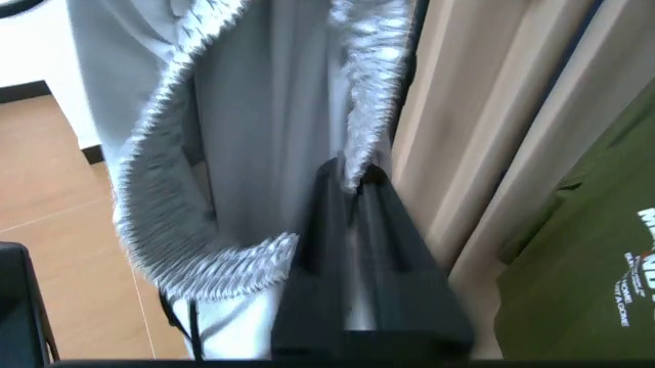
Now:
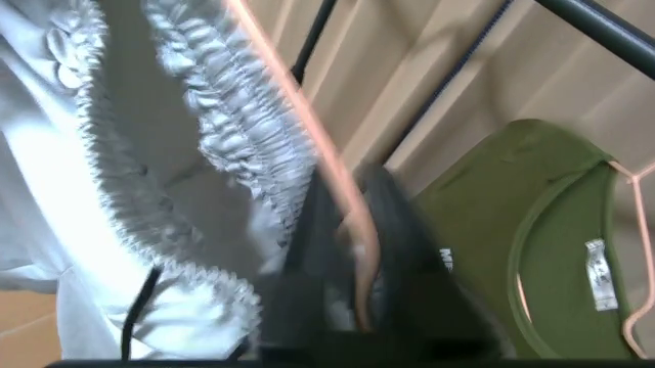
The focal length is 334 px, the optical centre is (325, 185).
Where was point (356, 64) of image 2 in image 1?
[469, 40]
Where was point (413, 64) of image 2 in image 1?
[539, 15]
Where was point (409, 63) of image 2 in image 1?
[533, 16]
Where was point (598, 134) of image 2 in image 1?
out of view
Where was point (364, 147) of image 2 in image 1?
[496, 126]
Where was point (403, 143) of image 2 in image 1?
[545, 106]
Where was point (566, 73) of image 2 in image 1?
out of view
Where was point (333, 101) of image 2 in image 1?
[449, 87]
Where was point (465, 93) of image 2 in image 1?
[620, 22]
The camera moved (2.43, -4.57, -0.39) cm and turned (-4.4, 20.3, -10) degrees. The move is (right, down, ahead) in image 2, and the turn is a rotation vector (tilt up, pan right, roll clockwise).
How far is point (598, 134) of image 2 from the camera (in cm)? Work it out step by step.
Same point in image 1: out of view, so can't triangulate
Estimated depth: about 42.5 cm
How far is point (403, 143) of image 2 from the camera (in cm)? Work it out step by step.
Same point in image 1: (545, 106)
Lens distortion: small
With the camera's turn undone = (545, 106) rotated by (4.4, -20.3, 10) degrees = (415, 117)
Parallax in y = 117 - 143 = -26 px
Pixels from centre = 117 - 185 = -68 px
Depth = (focal length * move down - pixels from centre * move ahead) / parallax = (334 * (-4.57) - (-68) * (-0.39)) / (-26) = (-1526.38 - 26.52) / (-26) = -1552.9 / (-26) = 59.7 cm
